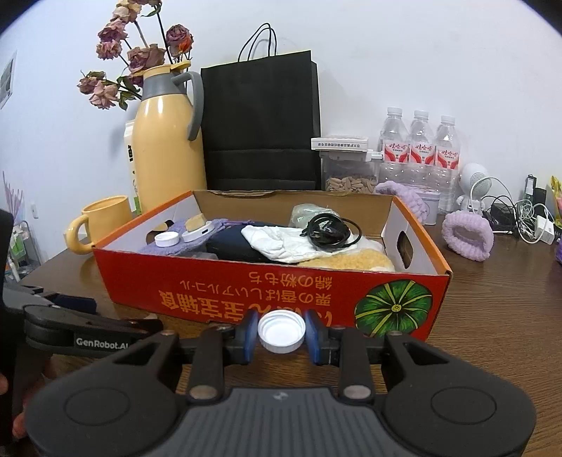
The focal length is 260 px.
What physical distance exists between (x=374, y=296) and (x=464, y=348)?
0.357 ft

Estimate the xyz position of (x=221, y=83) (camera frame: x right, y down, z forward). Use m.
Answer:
(-0.126, -0.357, 0.455)

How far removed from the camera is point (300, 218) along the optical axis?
1.119ft

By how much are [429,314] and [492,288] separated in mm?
176

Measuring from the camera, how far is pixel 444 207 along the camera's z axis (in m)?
0.493

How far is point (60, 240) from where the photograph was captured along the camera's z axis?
1.009 meters

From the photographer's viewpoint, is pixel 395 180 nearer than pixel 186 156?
No

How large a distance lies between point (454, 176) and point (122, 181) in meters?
0.960

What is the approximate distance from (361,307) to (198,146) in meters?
0.399

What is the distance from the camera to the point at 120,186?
0.754 m

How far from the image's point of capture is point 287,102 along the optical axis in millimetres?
434

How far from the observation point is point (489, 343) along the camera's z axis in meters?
0.174

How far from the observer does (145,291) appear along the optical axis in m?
0.220

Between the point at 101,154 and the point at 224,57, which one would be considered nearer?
the point at 224,57

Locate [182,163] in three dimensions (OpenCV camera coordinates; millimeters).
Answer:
(-170, -154, 408)

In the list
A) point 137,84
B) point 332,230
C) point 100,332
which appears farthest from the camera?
point 137,84

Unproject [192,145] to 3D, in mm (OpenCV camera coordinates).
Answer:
(-155, -188, 408)

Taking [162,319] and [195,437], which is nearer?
[195,437]

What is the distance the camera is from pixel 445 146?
44.4 cm

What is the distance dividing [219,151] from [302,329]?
0.493 meters

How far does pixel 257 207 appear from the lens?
0.400m

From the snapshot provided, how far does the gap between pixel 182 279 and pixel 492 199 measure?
0.656m

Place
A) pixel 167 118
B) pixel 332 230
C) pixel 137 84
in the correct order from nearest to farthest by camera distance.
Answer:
pixel 332 230, pixel 167 118, pixel 137 84
